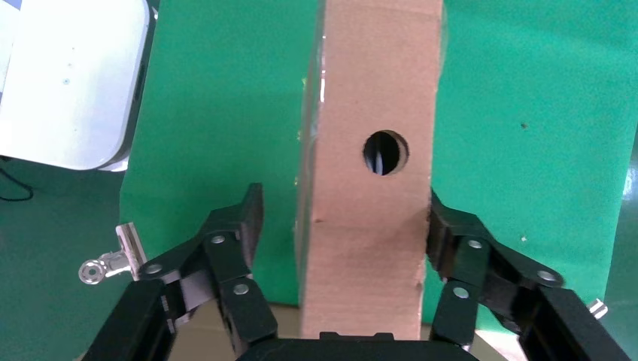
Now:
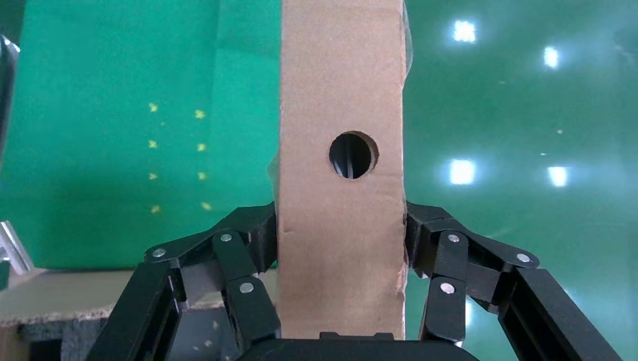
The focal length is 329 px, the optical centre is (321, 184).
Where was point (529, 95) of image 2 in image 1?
out of view
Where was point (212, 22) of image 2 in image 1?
out of view
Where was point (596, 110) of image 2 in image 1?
out of view
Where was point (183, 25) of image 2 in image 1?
out of view
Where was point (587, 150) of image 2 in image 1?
out of view
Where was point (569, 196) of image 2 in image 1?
out of view
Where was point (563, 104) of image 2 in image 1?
out of view
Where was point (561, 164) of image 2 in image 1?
out of view
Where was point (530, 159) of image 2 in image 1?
out of view
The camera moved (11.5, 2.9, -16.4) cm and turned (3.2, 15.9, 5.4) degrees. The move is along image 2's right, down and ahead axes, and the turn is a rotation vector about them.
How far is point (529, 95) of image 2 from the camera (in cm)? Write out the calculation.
Match in image 1: out of view, so can't triangulate
Estimated depth ≈ 58.2 cm
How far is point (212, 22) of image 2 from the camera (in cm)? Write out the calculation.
Match in image 1: out of view, so can't triangulate
Estimated depth ≈ 45.4 cm
